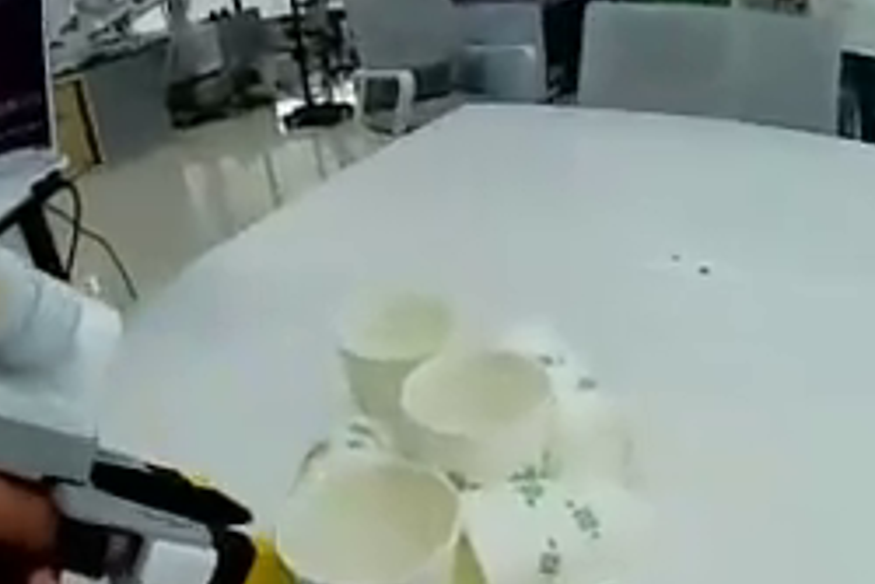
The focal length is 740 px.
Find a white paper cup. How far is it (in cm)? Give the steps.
Pixel: (477, 407)
Endpoints: (404, 417), (551, 417)
Span in pixels = 551 - 404 = 147 px
Actual span ≈ 6.8 cm
Distance = focal length · actual span / span in pixels = 740 · 6.8 / 147 = 34.2 cm
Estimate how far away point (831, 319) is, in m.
0.525
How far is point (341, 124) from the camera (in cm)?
382.4
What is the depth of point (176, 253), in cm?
256.2
